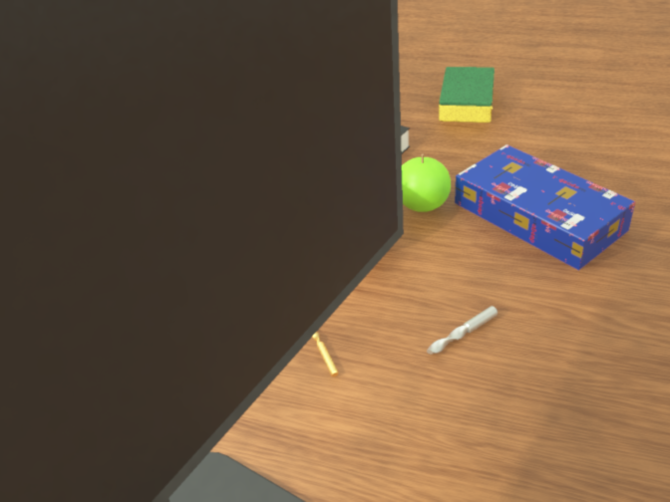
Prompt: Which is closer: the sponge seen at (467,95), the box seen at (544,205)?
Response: box

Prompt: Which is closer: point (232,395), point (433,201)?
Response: point (232,395)

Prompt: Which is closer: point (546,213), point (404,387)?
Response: point (404,387)

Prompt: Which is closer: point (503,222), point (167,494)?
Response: point (167,494)

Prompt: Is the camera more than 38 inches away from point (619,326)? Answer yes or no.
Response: No.

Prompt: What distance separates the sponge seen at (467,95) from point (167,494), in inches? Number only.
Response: 26.6

